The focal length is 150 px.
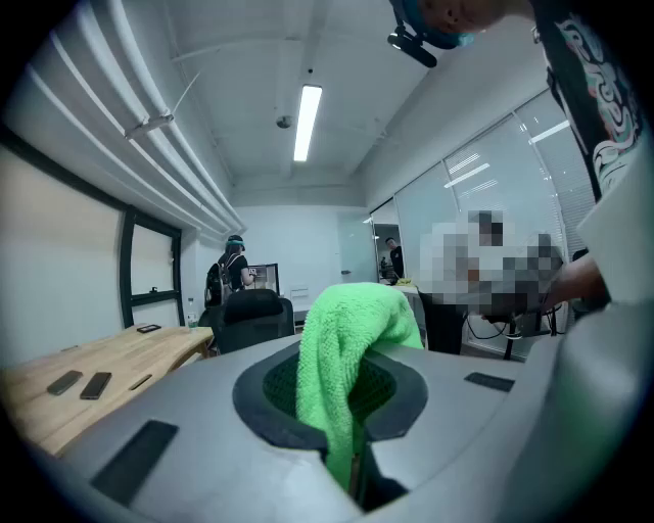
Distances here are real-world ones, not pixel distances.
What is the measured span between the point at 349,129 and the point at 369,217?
2.02 m

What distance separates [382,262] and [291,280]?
85.05 inches

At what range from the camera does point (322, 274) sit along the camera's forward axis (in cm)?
320.9

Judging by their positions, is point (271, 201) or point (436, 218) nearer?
point (436, 218)

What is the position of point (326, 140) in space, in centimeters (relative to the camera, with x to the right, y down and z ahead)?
(-3.5, -226.8, 251.2)

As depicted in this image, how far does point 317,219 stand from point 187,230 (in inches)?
95.04

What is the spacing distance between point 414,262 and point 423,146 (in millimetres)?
1905

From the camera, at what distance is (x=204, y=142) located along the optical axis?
157.5 cm

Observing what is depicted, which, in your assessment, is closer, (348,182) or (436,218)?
(436,218)

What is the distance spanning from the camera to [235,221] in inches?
94.84

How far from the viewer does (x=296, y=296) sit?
3.03 meters

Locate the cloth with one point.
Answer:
[348,346]

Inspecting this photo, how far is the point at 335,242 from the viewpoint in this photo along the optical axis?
11.038 ft

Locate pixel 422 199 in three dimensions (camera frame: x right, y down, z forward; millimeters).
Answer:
(1496, -956, 2150)

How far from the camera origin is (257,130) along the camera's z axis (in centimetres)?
187.5

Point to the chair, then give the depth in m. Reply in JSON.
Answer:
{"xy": [251, 312], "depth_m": 0.864}

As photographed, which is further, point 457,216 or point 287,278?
point 287,278

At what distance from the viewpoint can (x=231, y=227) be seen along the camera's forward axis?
2631mm

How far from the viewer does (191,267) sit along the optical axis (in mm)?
1746
